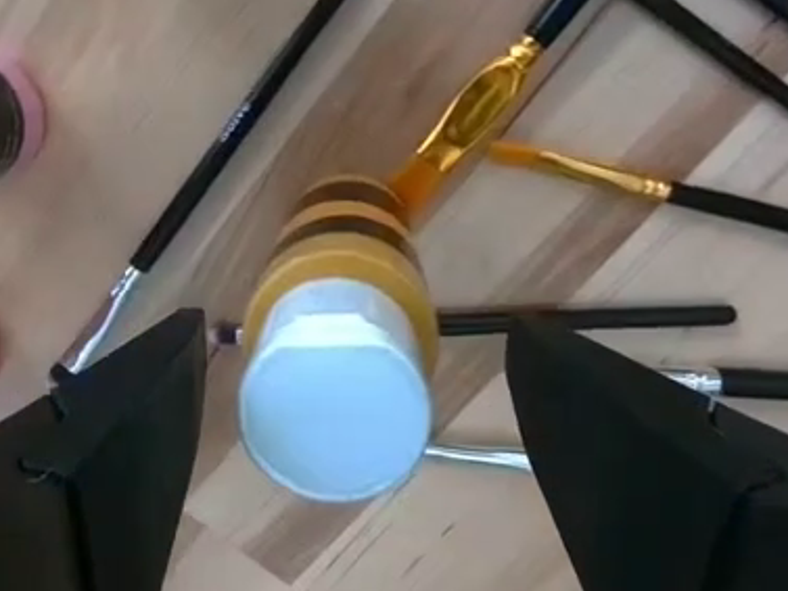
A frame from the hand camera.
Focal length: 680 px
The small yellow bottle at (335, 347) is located 22 millimeters from the end effector's fingertips.
